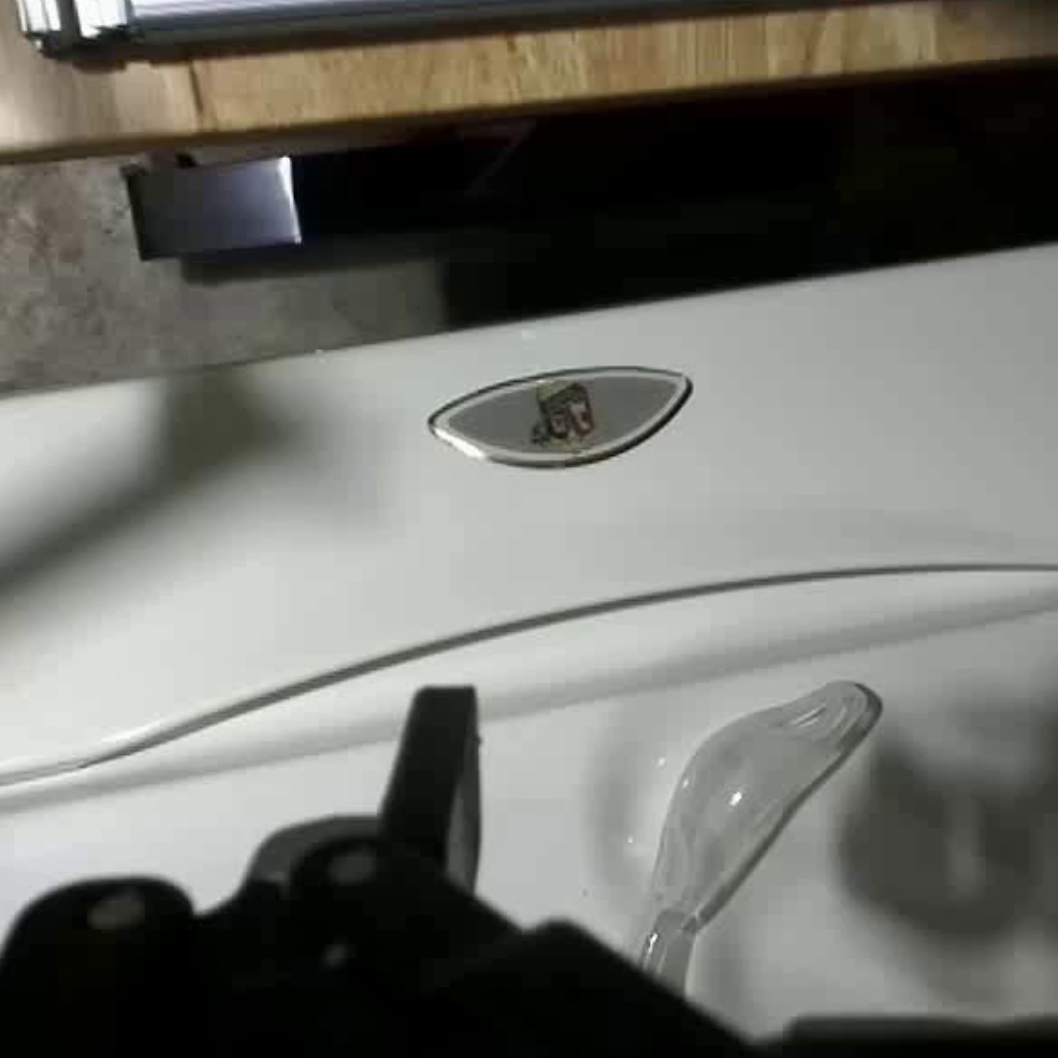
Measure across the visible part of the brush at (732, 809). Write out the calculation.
Real span ≈ 4.0 cm
Edges: (682, 772), (774, 840)
Apparent span = √((774 - 682)² + (840 - 772)²) = 114 px
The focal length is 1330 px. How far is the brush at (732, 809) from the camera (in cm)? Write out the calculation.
Distance = focal length × real span / apparent span = 1330 × 4.0 / 114 = 46.7 cm
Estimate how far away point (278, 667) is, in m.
0.44
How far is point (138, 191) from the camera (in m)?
1.15
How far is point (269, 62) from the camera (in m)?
0.52
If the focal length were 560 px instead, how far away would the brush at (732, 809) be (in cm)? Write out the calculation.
Distance = focal length × real span / apparent span = 560 × 4.0 / 114 = 19.6 cm
